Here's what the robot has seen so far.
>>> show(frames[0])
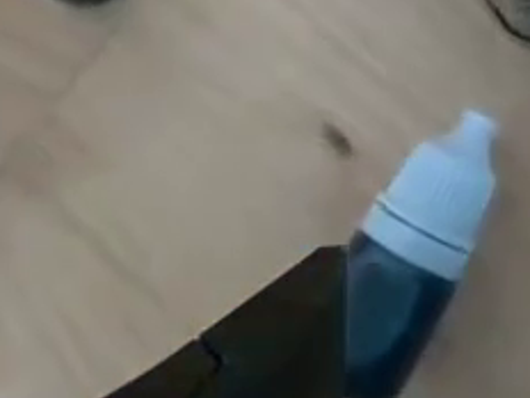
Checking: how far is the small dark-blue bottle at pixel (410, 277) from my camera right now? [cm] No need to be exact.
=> 11 centimeters or so.
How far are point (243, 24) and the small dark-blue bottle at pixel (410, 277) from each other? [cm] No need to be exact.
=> The distance is about 6 centimeters.
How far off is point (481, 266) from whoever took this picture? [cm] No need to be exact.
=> Roughly 13 centimeters.
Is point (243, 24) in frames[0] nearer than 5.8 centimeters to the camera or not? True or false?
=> False
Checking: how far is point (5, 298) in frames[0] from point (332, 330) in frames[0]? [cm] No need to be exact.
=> My estimate is 9 centimeters.
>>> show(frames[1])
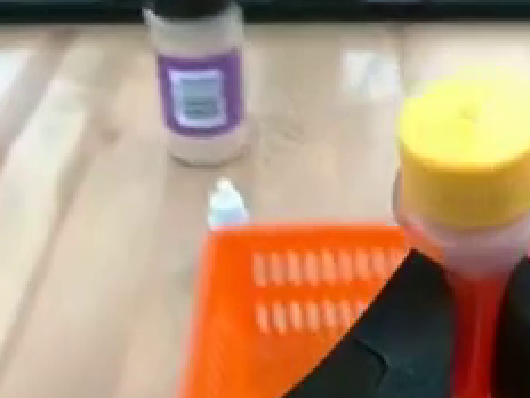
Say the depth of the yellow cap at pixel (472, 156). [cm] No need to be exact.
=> Roughly 8 centimeters.
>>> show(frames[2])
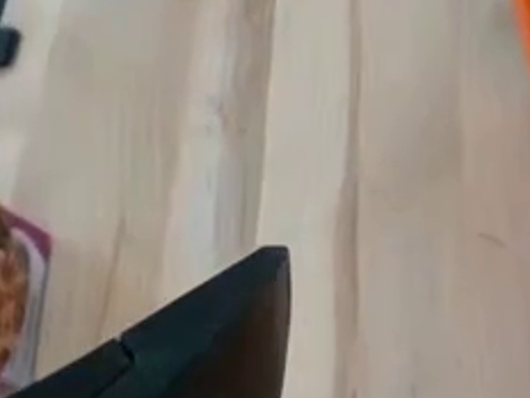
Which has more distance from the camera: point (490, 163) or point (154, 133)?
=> It would be point (154, 133).
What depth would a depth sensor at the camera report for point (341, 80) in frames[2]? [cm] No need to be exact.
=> Point (341, 80) in frames[2] sits about 35 centimeters away.
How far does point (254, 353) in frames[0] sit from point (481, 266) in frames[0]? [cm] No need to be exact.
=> approx 6 centimeters
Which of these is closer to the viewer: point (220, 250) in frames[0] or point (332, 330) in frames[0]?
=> Point (332, 330) in frames[0], by the look of it.
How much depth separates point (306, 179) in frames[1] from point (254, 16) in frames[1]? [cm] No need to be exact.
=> I'd say 16 centimeters.
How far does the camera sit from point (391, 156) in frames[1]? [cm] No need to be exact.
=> Estimated at 43 centimeters.
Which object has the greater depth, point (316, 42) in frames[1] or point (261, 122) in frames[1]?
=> Point (316, 42) in frames[1], I'd say.
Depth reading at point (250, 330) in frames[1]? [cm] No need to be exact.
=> Looks like 32 centimeters.
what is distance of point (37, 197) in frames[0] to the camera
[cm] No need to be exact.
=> Approximately 15 centimeters.
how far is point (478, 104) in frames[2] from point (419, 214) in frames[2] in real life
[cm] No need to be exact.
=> 6 centimeters or so.
